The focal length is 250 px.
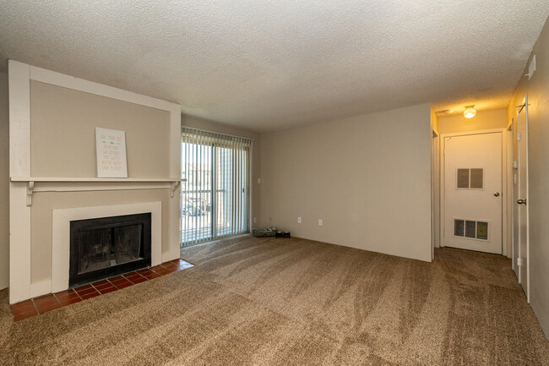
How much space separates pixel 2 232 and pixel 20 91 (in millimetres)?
1484

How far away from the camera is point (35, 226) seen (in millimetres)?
2543

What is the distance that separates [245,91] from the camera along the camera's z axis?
3193mm

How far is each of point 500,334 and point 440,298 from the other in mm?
587

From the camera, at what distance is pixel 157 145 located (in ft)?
11.7

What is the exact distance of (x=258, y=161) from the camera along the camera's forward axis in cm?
580

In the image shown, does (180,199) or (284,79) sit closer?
(284,79)

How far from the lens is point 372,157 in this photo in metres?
4.23

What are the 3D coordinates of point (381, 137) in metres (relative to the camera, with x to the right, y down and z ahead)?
(1.75, -0.75, 4.12)

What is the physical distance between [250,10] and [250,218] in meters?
4.37

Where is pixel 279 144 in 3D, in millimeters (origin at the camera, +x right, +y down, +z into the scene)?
(120, -834, 5512)

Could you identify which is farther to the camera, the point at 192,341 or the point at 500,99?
the point at 500,99

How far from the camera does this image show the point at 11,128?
2.39 meters

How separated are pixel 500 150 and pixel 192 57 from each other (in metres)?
4.65

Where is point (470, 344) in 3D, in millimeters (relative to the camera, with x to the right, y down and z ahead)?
(1420, 1171, 1824)

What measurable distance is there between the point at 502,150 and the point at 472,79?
74.5 inches

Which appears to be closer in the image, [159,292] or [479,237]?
[159,292]

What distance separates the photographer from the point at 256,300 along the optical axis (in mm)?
2477

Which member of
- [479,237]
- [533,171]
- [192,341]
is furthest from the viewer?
[479,237]

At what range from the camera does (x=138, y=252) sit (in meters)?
3.41

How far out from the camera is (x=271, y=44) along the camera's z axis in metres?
2.08

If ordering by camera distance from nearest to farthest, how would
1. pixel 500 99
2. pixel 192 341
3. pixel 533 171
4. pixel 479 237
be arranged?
pixel 192 341 → pixel 533 171 → pixel 500 99 → pixel 479 237

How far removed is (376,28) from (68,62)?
279 cm
